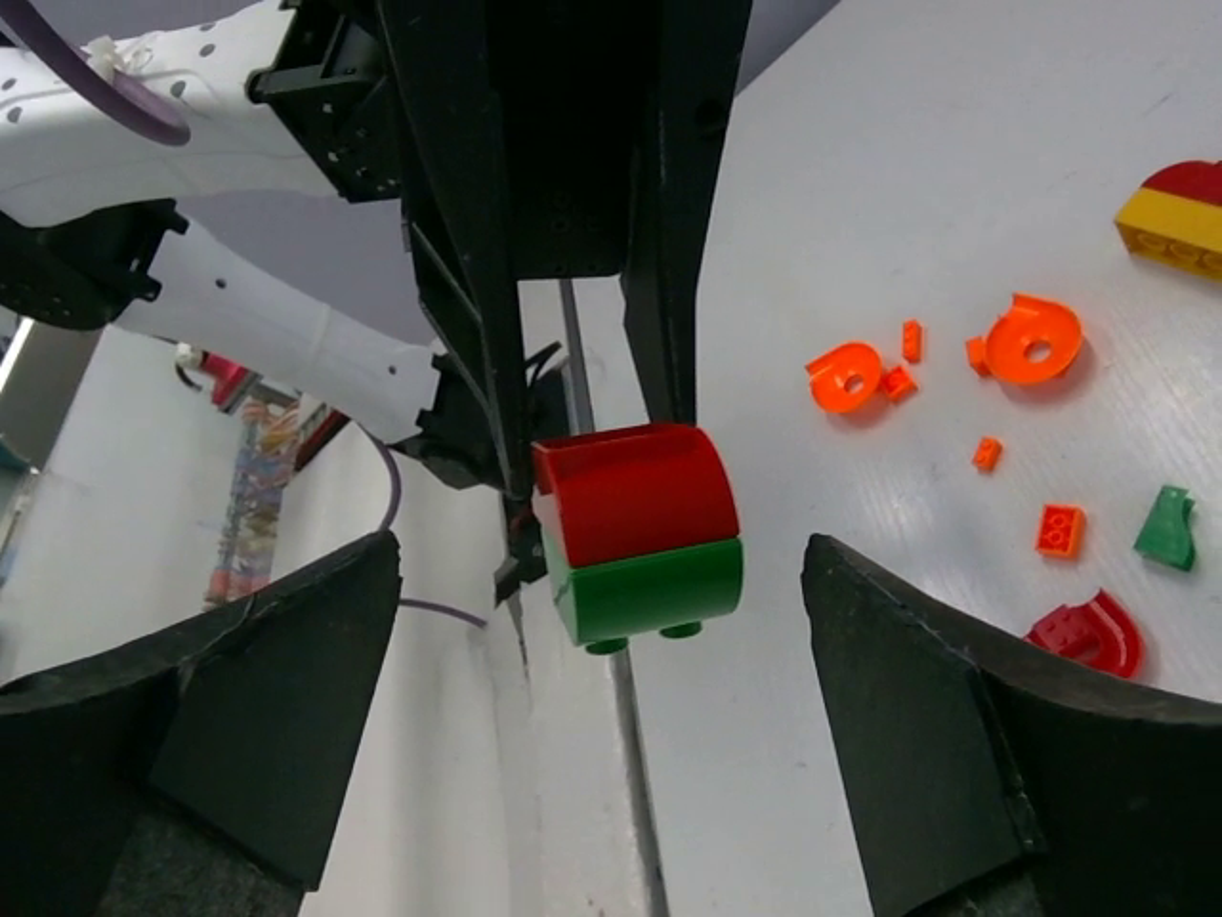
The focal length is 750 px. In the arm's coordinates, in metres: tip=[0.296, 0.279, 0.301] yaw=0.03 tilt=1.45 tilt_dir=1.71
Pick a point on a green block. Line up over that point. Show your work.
Green block: at (659, 591)
Going straight down, the gripper lands at: (599, 547)
Gap right in the picture ≈ 0.017 m
Gap up in the picture ≈ -0.013 m
Picture right, in the arm's axes = (cos(yaw), sin(yaw)) = (cos(0.03), sin(0.03)) = (1.000, 0.030)
Picture up, in the arm's axes = (-sin(yaw), cos(yaw)) = (-0.030, 1.000)
Move = gap right * picture right + gap up * picture up = 0.017 * (1.000, 0.030) + (-0.013) * (-0.030, 1.000) = (0.017, -0.012) m
New position = tip + move = (0.296, 0.279) + (0.017, -0.012) = (0.313, 0.267) m
Length of the move = sqrt(0.017^2 + (-0.012)^2) = 0.021 m
Already lined up (within 0.02 m)? 0.021 >= 0.02, so no
